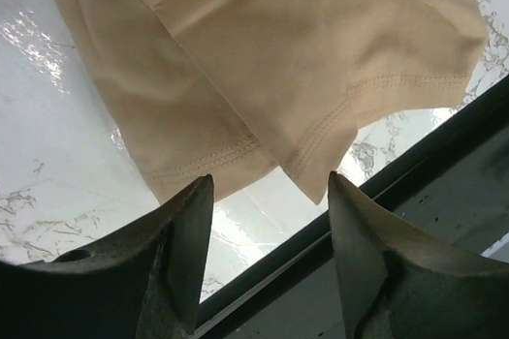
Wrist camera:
(1) How much further along its pointing direction must the tool tip go to reach the level of the tan shirt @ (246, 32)? [cm] Answer in JSON.
Solution: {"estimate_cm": 4.7}
(2) How far do the fingertips need to slide left or right to match up with the tan shirt? [cm] Answer in JSON. Positive means right.
Solution: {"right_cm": -0.9}
